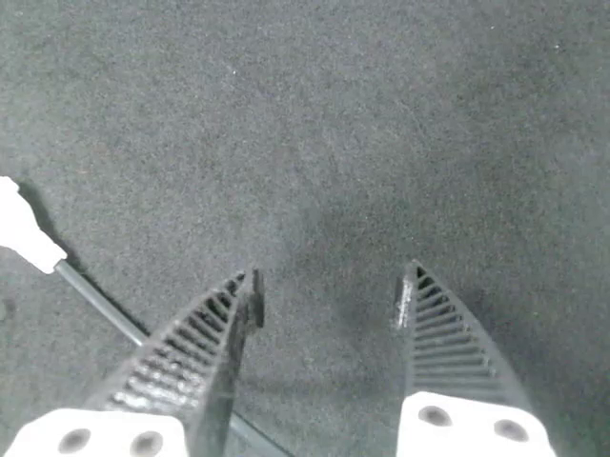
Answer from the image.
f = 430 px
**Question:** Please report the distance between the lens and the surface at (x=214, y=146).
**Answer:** 16.9 cm or so.

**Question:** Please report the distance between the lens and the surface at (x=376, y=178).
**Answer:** 16.2 cm or so.

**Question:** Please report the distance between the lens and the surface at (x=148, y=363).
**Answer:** 8.8 cm or so.

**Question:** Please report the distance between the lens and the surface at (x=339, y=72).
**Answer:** 17.0 cm or so.

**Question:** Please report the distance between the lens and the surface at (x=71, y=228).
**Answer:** 16.7 cm or so.

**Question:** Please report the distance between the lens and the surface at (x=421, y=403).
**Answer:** 7.8 cm or so.

